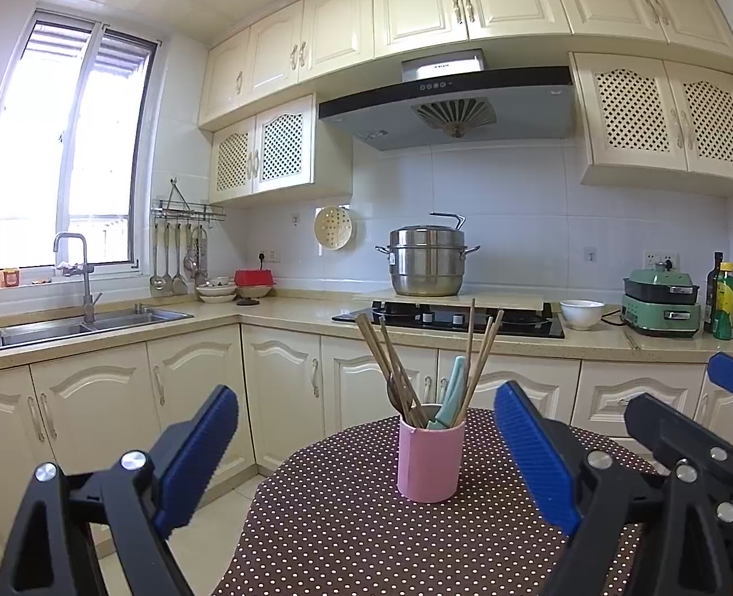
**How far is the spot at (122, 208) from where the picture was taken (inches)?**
about 54.5 inches

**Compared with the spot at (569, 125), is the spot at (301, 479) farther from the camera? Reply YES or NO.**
NO

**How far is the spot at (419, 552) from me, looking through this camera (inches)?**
about 11.3 inches

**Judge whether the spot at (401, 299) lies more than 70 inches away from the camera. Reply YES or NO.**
NO

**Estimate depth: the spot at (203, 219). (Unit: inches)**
about 67.4 inches

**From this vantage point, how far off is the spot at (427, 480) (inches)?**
about 14.5 inches

